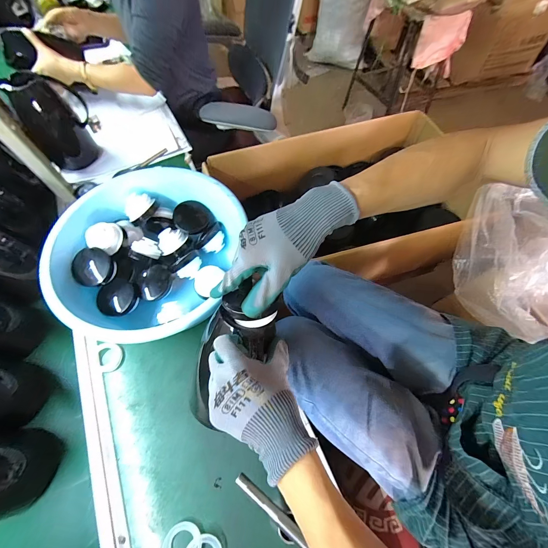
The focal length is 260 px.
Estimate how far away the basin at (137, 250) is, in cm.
54.6
